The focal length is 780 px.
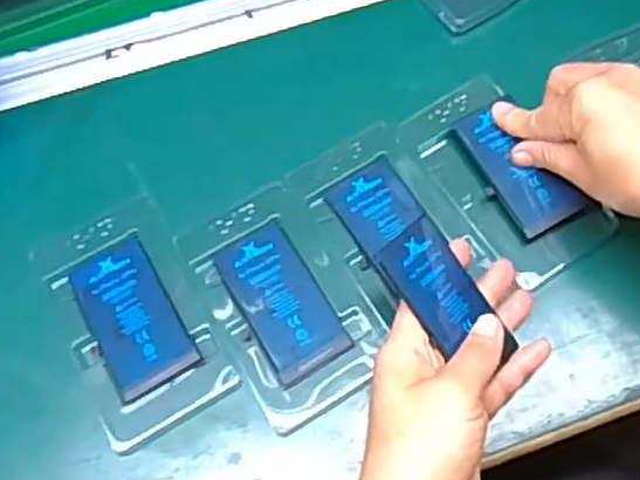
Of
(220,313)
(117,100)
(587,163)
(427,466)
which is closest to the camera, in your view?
(427,466)

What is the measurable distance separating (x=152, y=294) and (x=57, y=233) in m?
0.07

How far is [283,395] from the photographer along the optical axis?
421mm

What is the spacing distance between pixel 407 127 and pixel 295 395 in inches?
6.77

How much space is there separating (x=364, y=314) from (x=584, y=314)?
0.12 m

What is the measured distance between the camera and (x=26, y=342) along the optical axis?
441 mm

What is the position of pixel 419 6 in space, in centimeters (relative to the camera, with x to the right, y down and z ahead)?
(6.6, -15.5, 50.2)

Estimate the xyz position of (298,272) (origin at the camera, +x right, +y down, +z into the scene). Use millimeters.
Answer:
(-11, 17, 445)

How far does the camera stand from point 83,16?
0.53 metres

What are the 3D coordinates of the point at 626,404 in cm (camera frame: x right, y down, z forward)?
(16.4, 8.7, 41.4)

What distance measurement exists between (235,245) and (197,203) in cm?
3.6

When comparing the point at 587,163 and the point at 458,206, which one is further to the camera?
the point at 458,206

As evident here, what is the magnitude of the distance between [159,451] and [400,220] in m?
0.18

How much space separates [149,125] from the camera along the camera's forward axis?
483 mm

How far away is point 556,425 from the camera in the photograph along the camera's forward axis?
1.351 ft

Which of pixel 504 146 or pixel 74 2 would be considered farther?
pixel 74 2

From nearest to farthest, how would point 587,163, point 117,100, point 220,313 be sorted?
1. point 587,163
2. point 220,313
3. point 117,100

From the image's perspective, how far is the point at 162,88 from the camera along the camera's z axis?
1.615 feet

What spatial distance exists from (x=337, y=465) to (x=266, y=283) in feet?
0.34

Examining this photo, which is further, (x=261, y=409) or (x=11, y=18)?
(x=11, y=18)

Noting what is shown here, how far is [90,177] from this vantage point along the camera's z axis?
473mm

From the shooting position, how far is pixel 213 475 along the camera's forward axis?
41.6 cm

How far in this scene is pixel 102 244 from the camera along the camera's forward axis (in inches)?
17.87
